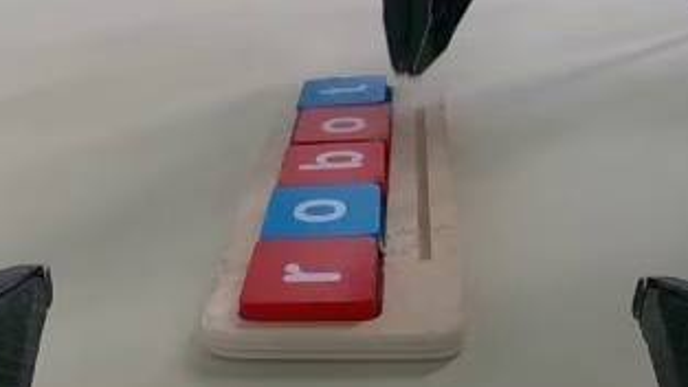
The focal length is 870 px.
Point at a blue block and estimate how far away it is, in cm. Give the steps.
Position in the image: (297, 209)
Endpoints: (266, 214), (380, 210)
Span in pixels = √((380 - 266)² + (214 - 210)²) = 114 px
Real span ≈ 3.1 cm
Distance = focal length · real span / span in pixels = 870 · 3.1 / 114 = 23.7 cm
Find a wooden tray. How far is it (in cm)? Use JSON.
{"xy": [420, 324], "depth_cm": 19.5}
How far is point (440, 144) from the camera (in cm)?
27.4
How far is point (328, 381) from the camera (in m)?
0.193
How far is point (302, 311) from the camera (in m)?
0.200
